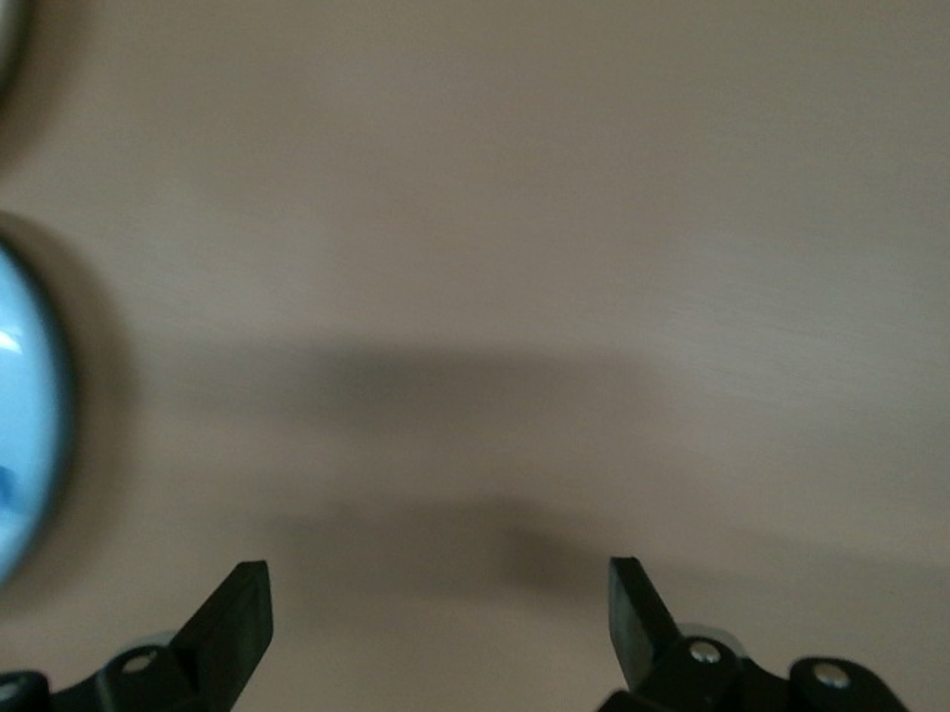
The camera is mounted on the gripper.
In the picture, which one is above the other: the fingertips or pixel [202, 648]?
the fingertips
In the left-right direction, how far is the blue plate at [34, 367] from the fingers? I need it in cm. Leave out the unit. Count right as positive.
-18.1
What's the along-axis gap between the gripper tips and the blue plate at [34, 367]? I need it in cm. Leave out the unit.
9.1
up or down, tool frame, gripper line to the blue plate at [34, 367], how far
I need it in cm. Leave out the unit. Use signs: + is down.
-4.6
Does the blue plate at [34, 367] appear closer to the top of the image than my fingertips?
yes
